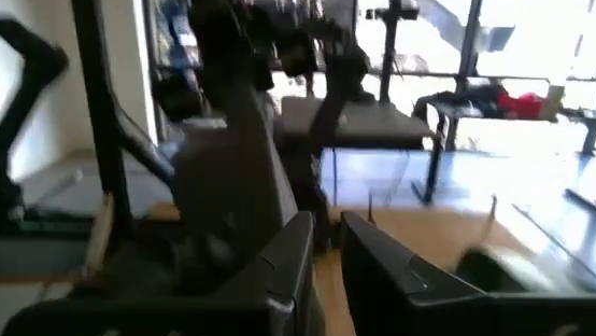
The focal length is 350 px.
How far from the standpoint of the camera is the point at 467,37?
3381 mm

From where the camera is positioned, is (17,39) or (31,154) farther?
(31,154)

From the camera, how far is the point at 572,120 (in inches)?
88.39

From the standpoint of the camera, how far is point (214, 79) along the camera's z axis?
1.235ft

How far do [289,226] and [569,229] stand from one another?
3.052 metres

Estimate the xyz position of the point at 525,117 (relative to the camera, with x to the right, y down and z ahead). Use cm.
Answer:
(145.9, -32.1, 223.0)

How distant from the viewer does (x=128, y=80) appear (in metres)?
3.206

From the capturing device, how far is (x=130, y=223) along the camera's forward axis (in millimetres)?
689

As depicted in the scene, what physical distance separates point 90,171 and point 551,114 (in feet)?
11.932

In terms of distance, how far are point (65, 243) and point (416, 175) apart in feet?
9.434

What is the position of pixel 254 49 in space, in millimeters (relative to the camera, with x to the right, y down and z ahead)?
(-48, -131, 382)

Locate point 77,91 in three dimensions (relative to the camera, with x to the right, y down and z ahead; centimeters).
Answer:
(-217.0, -75.8, 338.7)

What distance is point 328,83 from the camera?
2.197 feet

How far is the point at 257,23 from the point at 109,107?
35.8 cm

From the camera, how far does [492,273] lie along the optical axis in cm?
33.4

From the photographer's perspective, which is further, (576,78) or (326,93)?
(576,78)

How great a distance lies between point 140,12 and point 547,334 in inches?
148.04

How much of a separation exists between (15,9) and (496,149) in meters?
4.361

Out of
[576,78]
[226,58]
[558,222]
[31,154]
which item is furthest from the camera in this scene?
[576,78]

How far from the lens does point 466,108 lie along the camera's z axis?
2.330m

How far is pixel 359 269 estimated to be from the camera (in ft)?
0.273

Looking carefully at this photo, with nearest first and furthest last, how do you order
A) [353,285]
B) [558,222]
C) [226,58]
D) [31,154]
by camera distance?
[353,285], [226,58], [558,222], [31,154]

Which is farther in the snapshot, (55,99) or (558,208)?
(55,99)
